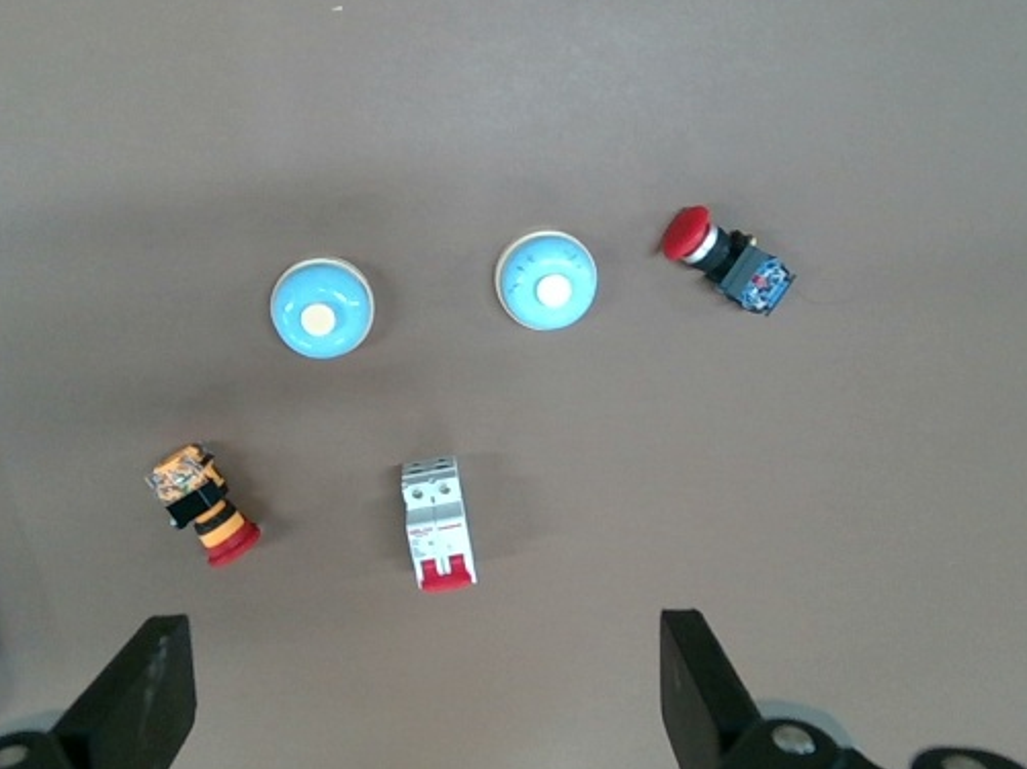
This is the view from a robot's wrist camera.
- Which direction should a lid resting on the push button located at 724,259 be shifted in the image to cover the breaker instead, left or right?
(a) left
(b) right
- a
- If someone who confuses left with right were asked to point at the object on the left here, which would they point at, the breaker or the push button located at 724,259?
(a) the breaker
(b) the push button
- b
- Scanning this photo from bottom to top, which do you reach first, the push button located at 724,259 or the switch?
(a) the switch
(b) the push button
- a
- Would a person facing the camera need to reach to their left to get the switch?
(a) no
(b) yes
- a
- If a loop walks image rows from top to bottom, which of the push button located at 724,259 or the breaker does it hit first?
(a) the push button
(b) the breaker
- a
